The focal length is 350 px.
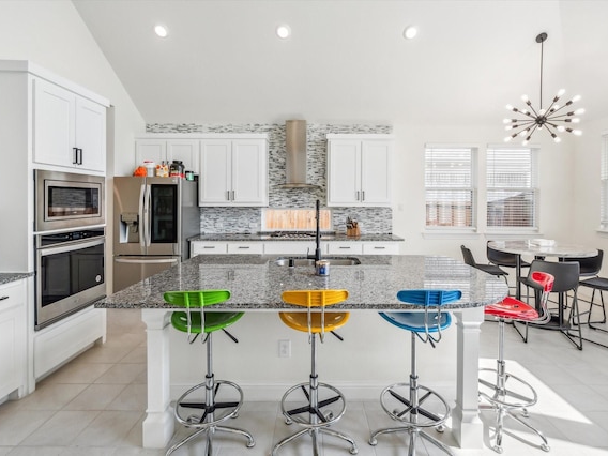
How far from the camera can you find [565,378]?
292cm

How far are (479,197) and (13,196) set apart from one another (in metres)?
5.82

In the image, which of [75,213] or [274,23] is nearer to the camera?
[75,213]

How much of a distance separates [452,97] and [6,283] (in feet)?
17.7

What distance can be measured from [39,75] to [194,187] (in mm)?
2511

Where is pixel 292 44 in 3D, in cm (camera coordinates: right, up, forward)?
(-14, 224, 432)

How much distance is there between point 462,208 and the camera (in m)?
5.80

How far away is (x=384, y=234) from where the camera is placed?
5436 millimetres

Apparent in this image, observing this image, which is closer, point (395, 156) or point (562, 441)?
point (562, 441)

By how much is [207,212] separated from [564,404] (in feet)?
15.2

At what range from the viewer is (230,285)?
2068mm

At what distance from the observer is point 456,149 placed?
5731mm

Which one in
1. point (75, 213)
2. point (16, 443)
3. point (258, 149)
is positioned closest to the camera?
point (16, 443)

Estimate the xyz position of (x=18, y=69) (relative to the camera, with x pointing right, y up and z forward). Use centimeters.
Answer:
(-200, 111, 242)

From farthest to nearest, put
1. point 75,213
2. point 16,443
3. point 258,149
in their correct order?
point 258,149 > point 75,213 > point 16,443

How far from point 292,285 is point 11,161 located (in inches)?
87.4

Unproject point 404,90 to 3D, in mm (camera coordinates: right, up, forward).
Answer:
(1372, 1894, 4937)

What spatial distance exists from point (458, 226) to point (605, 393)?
132 inches

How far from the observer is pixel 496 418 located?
2381mm

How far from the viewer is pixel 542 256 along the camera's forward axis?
4036mm

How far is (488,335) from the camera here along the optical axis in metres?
3.85

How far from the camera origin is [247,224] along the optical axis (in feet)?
18.0
